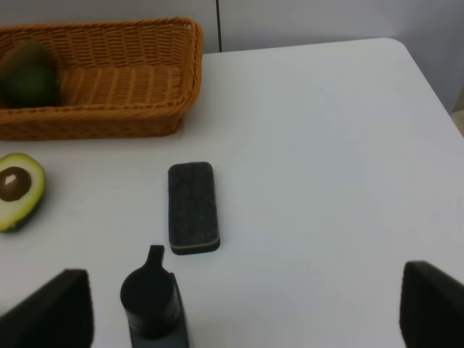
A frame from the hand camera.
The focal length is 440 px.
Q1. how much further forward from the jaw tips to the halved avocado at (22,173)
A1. 31.6 cm

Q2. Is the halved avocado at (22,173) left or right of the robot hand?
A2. Left

